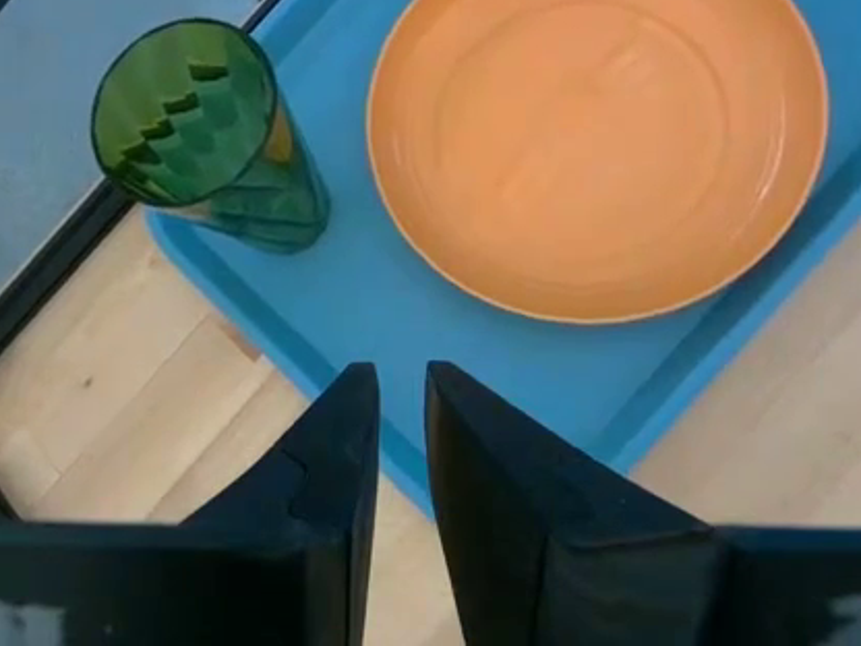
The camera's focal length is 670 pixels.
> Is the plate seen at 601,90 on the left or right of the gripper as seen in the photo? Tell me briefly.
right
> The green cup seen at 195,135 sideways from the fingers: how far? Tell me briefly.
About 8.4cm to the left.
> Up or down relative to the camera picture to get the arm pointing at the plate seen at 601,90? Tell me briefly.
Up, in the camera frame.
> Please report the distance between the lens and the plate seen at 601,90. Tell me briefly.
About 40.3cm from the camera.
